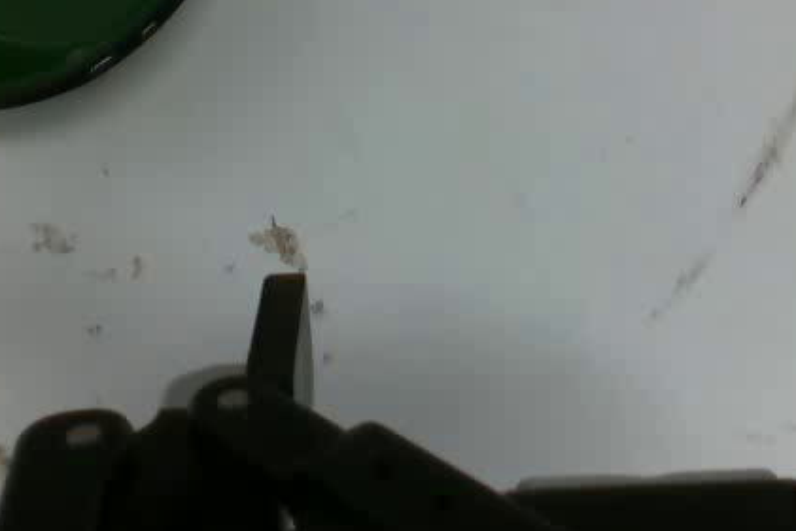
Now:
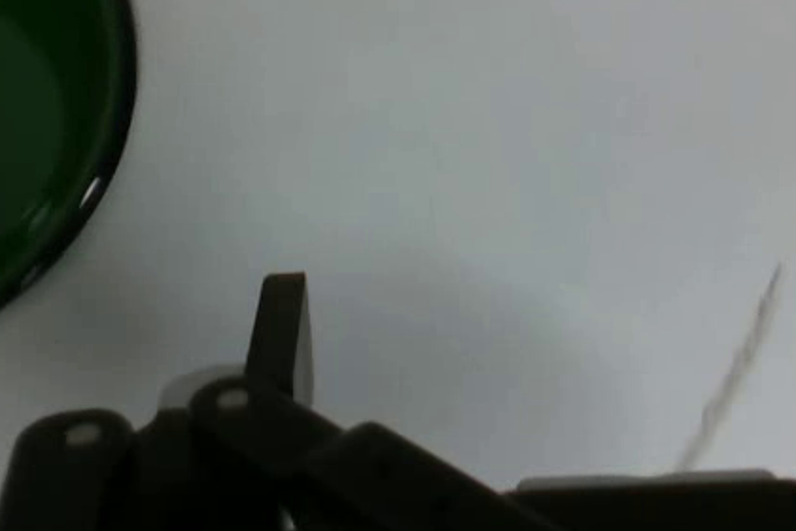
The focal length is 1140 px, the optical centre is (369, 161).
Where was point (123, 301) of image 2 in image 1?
[245, 54]
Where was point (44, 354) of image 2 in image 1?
[182, 111]
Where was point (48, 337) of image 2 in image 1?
[183, 96]
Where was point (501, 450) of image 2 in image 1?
[616, 118]
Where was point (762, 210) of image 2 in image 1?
out of view
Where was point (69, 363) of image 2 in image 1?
[206, 115]
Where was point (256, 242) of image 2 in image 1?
out of view
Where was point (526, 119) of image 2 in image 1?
out of view
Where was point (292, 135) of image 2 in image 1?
out of view
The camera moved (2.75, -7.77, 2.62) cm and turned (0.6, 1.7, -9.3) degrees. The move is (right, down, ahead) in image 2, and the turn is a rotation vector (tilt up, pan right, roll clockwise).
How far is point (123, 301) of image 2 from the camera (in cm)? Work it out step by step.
Same point in image 1: (245, 54)
Lens distortion: small
With the camera's turn undone = (245, 54) rotated by (-0.6, -1.7, 9.3) degrees = (229, 44)
Shift in y = 44 - 301 = -257 px
Pixels from centre = 44 - 161 = -117 px
Depth = (focal length * move down - pixels from centre * move ahead) / shift = (1140 * (-7.77) - (-117) * 2.62) / (-257) = (-8857.8 - (-306.54)) / (-257) = -8551.26 / (-257) = 33.3 cm
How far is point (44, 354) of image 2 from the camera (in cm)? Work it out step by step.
Same point in image 1: (182, 111)
Lens distortion: small
With the camera's turn undone = (182, 111) rotated by (-0.6, -1.7, 9.3) degrees = (157, 90)
Shift in y = 90 - 354 = -264 px
Pixels from centre = 90 - 161 = -71 px
Depth = (focal length * move down - pixels from centre * move ahead) / shift = (1140 * (-7.77) - (-71) * 2.62) / (-264) = (-8857.8 - (-186.02)) / (-264) = -8671.78 / (-264) = 32.8 cm
